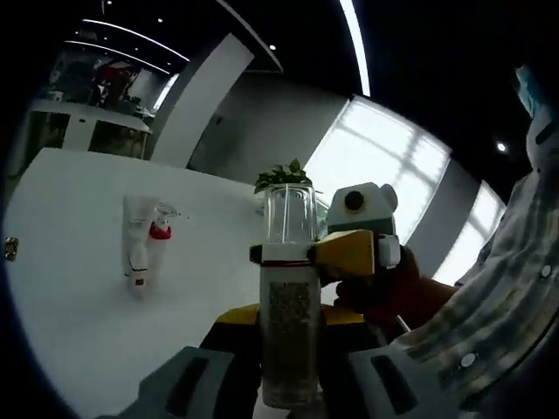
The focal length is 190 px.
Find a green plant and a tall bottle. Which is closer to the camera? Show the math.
Green plant: at (284, 176), depth ≈ 105.9 cm
Tall bottle: at (288, 340), depth ≈ 8.0 cm
Compare the depths: 8.0 < 105.9
Answer: tall bottle
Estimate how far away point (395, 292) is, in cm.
18.2
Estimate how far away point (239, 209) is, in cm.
95.9
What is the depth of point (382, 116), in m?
2.051
